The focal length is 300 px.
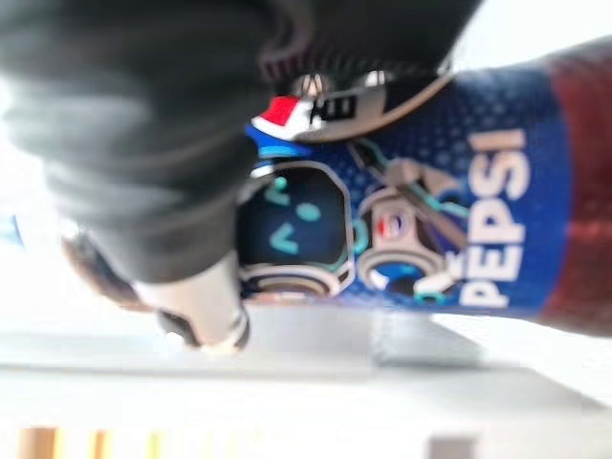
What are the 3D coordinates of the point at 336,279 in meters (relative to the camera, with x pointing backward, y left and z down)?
(-0.084, -0.012, 0.010)

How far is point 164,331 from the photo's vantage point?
0.08 metres

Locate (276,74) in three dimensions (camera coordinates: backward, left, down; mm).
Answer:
(-74, 4, -42)

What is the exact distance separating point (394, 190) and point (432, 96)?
0.98 inches

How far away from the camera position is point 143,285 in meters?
0.07

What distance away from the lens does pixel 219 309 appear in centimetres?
8.2

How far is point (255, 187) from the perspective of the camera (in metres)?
0.08

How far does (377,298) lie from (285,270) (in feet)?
0.10

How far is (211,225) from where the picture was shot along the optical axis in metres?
0.07

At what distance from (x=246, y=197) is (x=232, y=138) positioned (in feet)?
0.08

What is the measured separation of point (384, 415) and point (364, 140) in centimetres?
29.6

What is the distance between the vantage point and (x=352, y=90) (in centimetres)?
7.8

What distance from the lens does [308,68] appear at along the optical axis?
0.250 feet

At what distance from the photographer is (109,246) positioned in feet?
0.22

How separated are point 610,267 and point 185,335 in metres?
0.11

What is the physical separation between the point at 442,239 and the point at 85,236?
0.10 metres

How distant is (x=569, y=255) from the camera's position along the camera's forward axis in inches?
3.10

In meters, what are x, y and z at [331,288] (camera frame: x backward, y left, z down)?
(-0.088, -0.012, 0.013)
